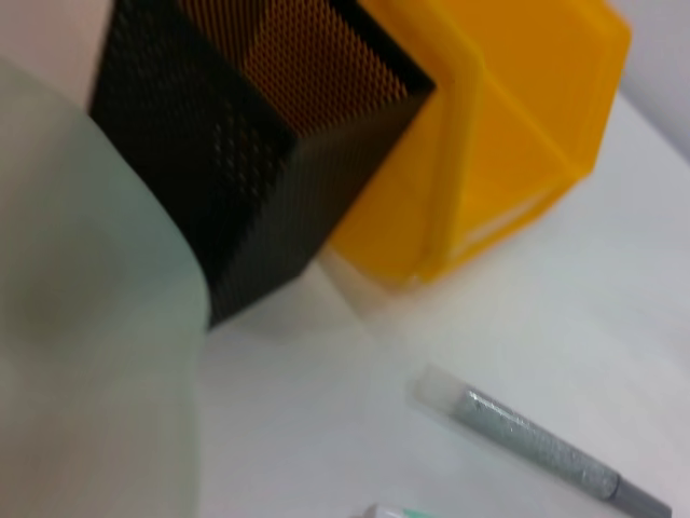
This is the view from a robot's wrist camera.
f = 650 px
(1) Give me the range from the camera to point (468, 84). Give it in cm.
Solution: 21.6
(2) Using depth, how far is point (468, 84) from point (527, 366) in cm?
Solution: 16.1
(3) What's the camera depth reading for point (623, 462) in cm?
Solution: 31.5
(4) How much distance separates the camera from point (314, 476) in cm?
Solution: 23.6
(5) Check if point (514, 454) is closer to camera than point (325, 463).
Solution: No.
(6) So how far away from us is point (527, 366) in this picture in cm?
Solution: 32.3
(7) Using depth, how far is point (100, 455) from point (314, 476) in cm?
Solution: 8.3
